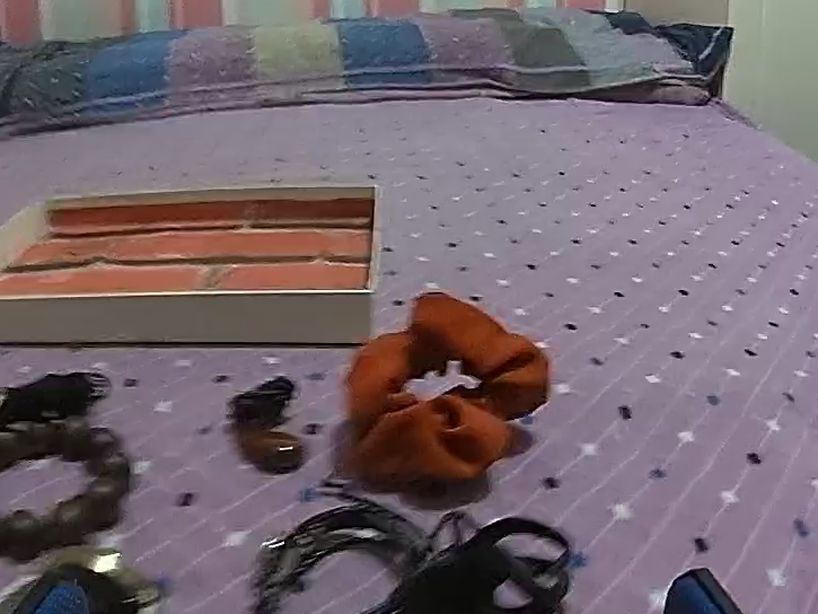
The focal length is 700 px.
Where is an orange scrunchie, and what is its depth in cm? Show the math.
Pixel: (404, 436)
Opposite edges: (373, 482), (493, 319)
Span in pixels = sqrt((493 - 373)**2 + (482 - 319)**2) = 202 px
Physical span ~ 8.8 cm
Depth = focal length * physical span / span in pixels = 700 * 8.8 / 202 = 30.5 cm
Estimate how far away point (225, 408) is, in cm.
34.9
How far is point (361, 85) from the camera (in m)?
1.168
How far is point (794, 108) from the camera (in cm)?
123.1
